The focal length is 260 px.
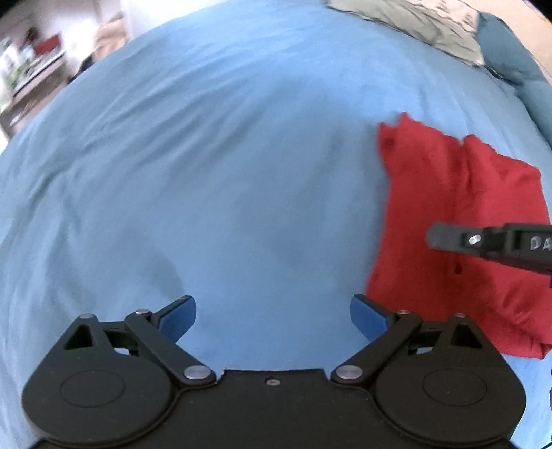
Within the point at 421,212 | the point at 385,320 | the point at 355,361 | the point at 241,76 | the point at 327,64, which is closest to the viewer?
the point at 355,361

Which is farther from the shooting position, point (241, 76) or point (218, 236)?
point (241, 76)

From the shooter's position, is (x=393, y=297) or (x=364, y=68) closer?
(x=393, y=297)

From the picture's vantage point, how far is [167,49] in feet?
1.064

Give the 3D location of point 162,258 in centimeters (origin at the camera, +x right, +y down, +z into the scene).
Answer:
(-8.1, 1.2, 17.0)

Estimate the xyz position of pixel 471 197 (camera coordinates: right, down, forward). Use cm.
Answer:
(21.9, -5.0, 22.5)

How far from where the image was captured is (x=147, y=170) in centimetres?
20.4

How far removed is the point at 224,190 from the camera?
203 millimetres

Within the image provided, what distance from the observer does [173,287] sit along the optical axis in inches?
6.38

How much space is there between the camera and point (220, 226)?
18.7cm

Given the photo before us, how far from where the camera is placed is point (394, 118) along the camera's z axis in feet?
0.944

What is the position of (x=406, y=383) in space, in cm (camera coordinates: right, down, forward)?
(3.3, 3.7, 5.3)

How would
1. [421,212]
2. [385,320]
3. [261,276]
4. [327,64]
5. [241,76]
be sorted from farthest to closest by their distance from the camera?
1. [327,64]
2. [241,76]
3. [421,212]
4. [261,276]
5. [385,320]

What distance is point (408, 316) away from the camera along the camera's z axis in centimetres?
9.1

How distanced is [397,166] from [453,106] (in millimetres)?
315

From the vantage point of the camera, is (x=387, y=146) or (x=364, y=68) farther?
(x=364, y=68)

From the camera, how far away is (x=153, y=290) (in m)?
0.158

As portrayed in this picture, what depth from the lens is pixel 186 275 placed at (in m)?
0.167

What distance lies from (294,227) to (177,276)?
92mm

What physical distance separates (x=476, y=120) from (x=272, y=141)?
1.455 ft

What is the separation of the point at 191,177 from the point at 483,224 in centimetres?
28.8

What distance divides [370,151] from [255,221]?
0.491ft

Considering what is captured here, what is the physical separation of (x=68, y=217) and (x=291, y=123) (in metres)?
0.239
